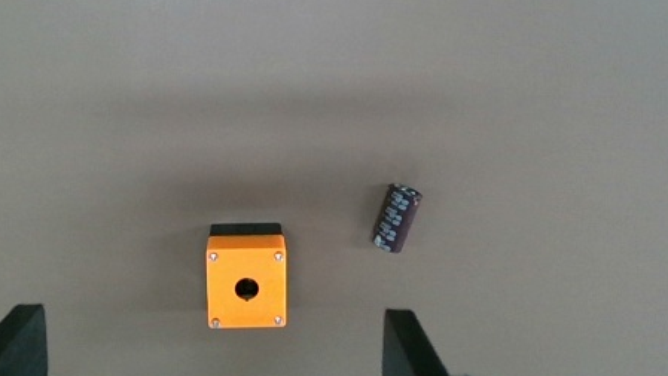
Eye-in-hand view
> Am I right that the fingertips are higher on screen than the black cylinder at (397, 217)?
no
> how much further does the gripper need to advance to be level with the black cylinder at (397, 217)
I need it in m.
roughly 0.380 m
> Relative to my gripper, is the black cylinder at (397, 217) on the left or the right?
right
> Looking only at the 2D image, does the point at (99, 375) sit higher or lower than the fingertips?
lower
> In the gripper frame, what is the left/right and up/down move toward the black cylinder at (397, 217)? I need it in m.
right: 0.149 m; down: 0.085 m
